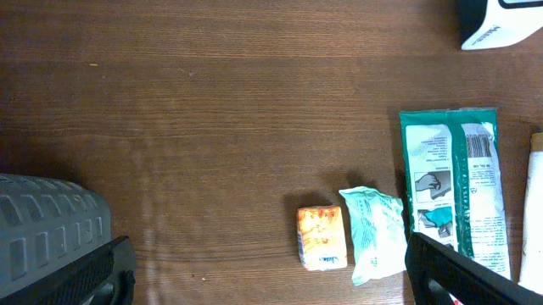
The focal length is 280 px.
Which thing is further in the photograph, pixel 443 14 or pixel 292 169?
pixel 443 14

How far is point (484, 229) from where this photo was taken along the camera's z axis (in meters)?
0.359

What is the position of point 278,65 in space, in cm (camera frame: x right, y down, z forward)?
(0.8, -11.9, 37.4)

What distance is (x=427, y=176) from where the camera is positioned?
355 mm

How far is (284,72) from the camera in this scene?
0.374 metres

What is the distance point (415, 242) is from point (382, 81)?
1.098 ft

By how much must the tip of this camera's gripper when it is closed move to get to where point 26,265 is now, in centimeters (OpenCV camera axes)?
(-16.9, 4.4, 9.4)

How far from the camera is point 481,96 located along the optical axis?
15.27 inches

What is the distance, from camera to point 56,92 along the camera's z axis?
1.165ft

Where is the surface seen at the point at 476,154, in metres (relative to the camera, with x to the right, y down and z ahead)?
(0.271, 0.002, 0.363)

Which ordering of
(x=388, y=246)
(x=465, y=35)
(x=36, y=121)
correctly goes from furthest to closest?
(x=465, y=35)
(x=36, y=121)
(x=388, y=246)

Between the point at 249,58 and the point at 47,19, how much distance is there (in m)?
0.271

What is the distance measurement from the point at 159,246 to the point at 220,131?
0.541 ft

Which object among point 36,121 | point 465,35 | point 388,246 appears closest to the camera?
point 388,246

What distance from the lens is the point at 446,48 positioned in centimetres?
39.0

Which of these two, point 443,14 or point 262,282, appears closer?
point 262,282

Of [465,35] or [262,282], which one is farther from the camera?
[465,35]

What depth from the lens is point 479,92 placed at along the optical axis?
388mm

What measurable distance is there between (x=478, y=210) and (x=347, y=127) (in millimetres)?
203

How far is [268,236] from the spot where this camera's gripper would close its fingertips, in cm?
27.2

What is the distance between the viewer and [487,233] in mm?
359

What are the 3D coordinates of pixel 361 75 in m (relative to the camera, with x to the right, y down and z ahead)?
(0.123, -0.107, 0.380)

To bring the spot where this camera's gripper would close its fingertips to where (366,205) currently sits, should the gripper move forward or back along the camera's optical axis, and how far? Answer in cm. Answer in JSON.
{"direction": "forward", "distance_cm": 23.0}

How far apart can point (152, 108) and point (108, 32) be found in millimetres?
120

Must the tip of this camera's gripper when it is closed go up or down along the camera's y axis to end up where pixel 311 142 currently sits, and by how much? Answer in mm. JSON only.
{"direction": "up", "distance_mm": 47}

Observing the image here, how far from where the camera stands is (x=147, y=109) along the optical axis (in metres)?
0.360

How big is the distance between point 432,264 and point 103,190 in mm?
376
